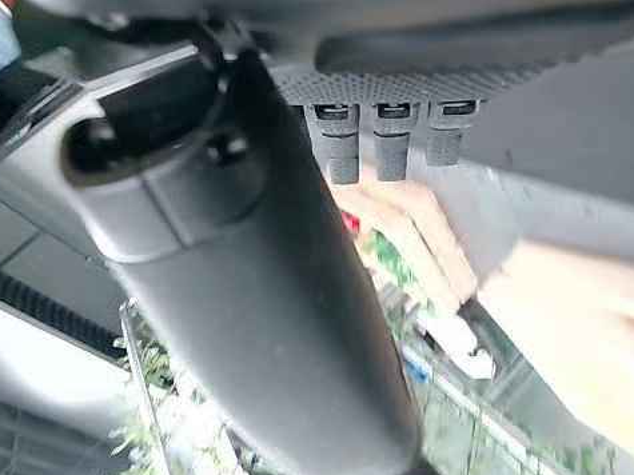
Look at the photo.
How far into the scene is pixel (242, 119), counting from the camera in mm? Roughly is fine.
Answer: 63 mm
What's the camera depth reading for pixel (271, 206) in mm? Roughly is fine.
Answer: 69 mm
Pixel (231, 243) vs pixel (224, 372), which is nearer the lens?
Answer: Pixel (231, 243)
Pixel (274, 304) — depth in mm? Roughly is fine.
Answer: 78 mm
